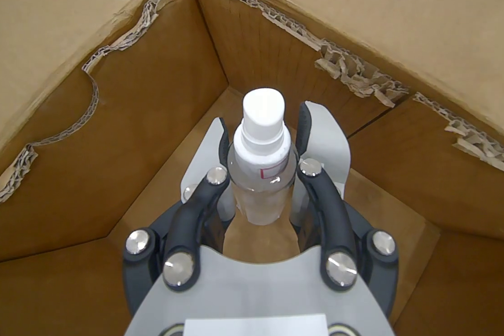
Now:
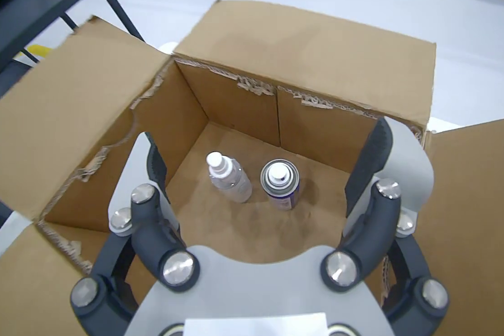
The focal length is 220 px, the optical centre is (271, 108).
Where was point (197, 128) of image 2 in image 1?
[210, 94]
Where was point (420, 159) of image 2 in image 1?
moved
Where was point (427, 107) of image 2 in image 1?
out of view
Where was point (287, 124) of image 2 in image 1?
[367, 136]
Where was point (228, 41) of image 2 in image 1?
out of view
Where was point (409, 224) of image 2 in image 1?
on the gripper
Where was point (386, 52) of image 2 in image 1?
out of view
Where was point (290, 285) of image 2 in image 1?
on the gripper
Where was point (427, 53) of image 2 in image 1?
out of view
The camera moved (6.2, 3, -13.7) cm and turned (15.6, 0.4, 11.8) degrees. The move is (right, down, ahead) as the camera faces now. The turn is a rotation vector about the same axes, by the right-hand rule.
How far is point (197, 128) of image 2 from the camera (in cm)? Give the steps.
Match in image 1: (210, 94)
Lens distortion: small
Corrected for the turn = (210, 94) rotated by (-15.6, -0.4, -11.8) degrees = (211, 168)
Shift in y = 168 - 128 = 40 px
Pixels from centre = 168 - 108 = 60 px
Depth = (focal length * move down - pixels from centre * move ahead) / shift = (220 * 3 - 60 * (-13.7)) / 40 = (660 - (-822)) / 40 = 1482 / 40 = 37.0 cm
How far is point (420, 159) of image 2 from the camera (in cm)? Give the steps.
Match in image 1: it moved, so can't triangulate
Depth by eye: about 7.9 cm
